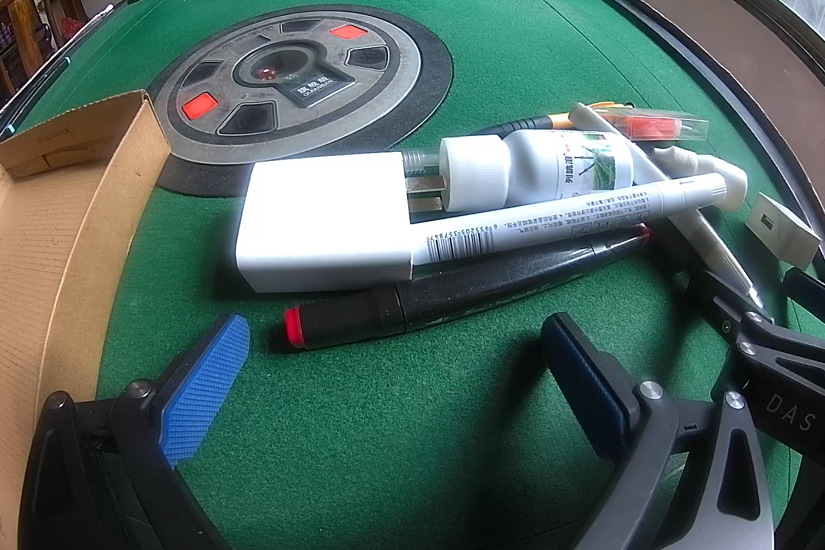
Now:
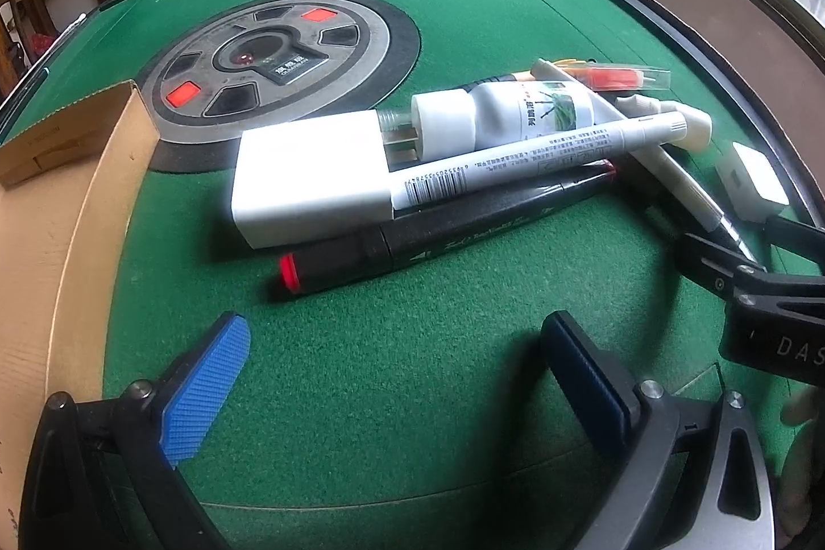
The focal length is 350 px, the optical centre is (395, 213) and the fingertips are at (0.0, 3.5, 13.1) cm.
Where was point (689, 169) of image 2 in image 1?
[721, 231]
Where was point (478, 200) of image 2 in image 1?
[504, 263]
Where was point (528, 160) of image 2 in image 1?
[562, 223]
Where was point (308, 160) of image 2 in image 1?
[323, 206]
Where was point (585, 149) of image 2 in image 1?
[623, 213]
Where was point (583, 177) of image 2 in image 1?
[616, 240]
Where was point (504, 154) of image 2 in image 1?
[537, 216]
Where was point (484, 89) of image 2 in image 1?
[520, 136]
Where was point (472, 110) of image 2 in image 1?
[506, 160]
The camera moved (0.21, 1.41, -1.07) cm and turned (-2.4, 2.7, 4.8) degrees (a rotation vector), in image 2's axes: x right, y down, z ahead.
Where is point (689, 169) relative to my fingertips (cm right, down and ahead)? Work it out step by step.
Same point in image 1: (721, 231)
Lens distortion: too large to triangulate
Estimated depth ≈ 15.5 cm
Right of the camera ≈ 17.9 cm
Down from the camera ≈ -2.7 cm
Offset = (right, down, depth) - fingertips = (17.9, -2.7, 15.5) - (0.0, 3.5, 13.1) = (17.9, -6.2, 2.4) cm
Between the fingers? no
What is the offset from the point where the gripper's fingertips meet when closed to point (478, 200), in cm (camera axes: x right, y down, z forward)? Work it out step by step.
Same point in image 1: (504, 263)
Lens distortion: small
With the camera's turn undone = (504, 263) rotated by (2.4, -2.7, -4.8) degrees = (489, 239)
Parallax in y = 239 - 200 = 39 px
Pixels from centre = 239 - 213 = 26 px
Depth = (focal length · move down - pixels from centre · move ahead) / parallax = (350 · 1.41 - 26 · (-1.07)) / 39 = (493.5 - (-27.82)) / 39 = 521.32 / 39 = 13.4 cm
Right of the camera = (x - centre x) · depth / focal length = (478 - 395) · 13.4 / 350 = 3.2 cm
Down from the camera = (y - centre y) · depth / focal length = (200 - 213) · 13.4 / 350 = -0.5 cm
Offset = (right, down, depth) - fingertips = (3.2, -0.5, 13.4) - (0.0, 3.5, 13.1) = (3.2, -4.0, 0.3) cm
Between the fingers? no
